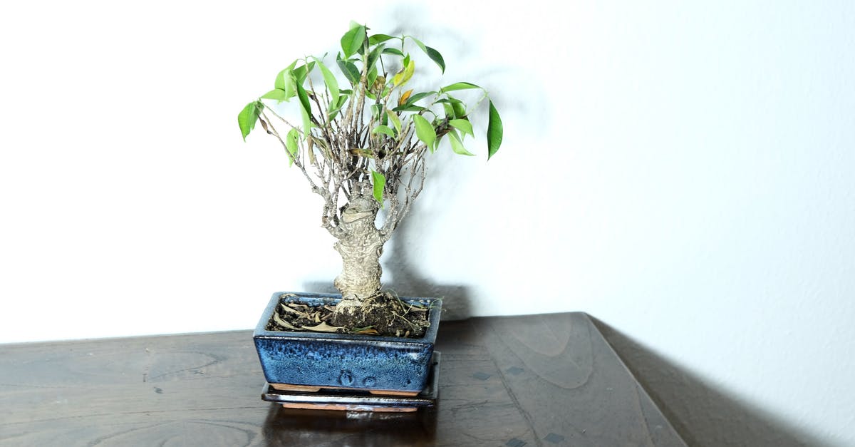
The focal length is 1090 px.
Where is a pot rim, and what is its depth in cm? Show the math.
Position in the image: (345, 336)
Edge pixels: (259, 319), (439, 324)
Size in the image = sqrt((439 - 259)**2 + (324 - 319)**2) = 180 px
Actual size ~ 15.5 cm
Distance from the camera = focal length * actual size / size in the image = 1090 * 15.5 / 180 = 93.9 cm
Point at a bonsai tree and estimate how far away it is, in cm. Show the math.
Position in the image: (366, 148)
Edge pixels: (355, 326), (366, 28)
Size in the image = sqrt((366 - 355)**2 + (326 - 28)**2) = 298 px
Actual size ~ 25.6 cm
Distance from the camera = focal length * actual size / size in the image = 1090 * 25.6 / 298 = 93.6 cm
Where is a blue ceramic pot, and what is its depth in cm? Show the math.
Position in the image: (345, 352)
Edge pixels: (256, 347), (430, 357)
Size in the image = sqrt((430 - 256)**2 + (357 - 347)**2) = 174 px
Actual size ~ 14.7 cm
Distance from the camera = focal length * actual size / size in the image = 1090 * 14.7 / 174 = 92.1 cm
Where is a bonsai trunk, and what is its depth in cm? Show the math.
Position in the image: (359, 252)
Edge pixels: (351, 311), (363, 190)
Size in the image = sqrt((363 - 351)**2 + (311 - 190)**2) = 122 px
Actual size ~ 10.7 cm
Distance from the camera = focal length * actual size / size in the image = 1090 * 10.7 / 122 = 95.6 cm
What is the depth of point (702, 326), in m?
1.193
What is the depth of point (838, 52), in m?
1.112
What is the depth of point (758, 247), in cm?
116.9
